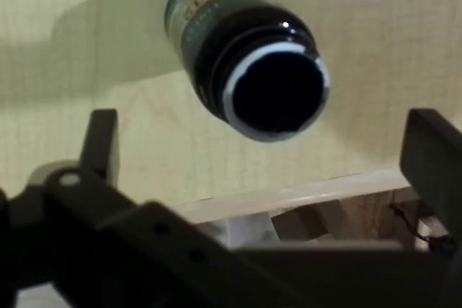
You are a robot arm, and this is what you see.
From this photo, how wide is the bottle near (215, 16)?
4.7 centimetres
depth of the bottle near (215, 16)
20.1 centimetres
